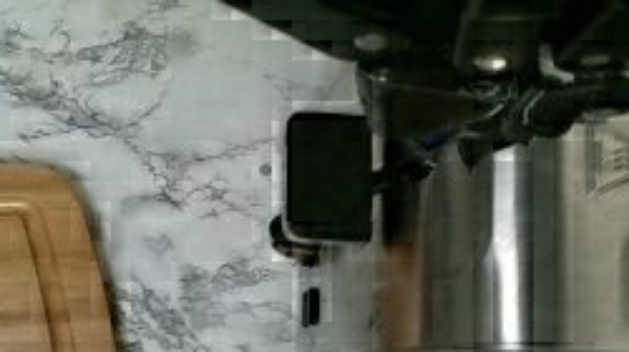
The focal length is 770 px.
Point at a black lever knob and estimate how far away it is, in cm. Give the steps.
Pixel: (330, 177)
Endpoints: (326, 240), (331, 114)
Size in the image = sqrt((331 - 326)**2 + (240 - 114)**2) = 126 px
Actual size ~ 3.8 cm
Distance from the camera = focal length * actual size / size in the image = 770 * 3.8 / 126 = 23.2 cm
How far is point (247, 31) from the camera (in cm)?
38.7
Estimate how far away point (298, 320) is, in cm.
34.4
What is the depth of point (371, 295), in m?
0.25
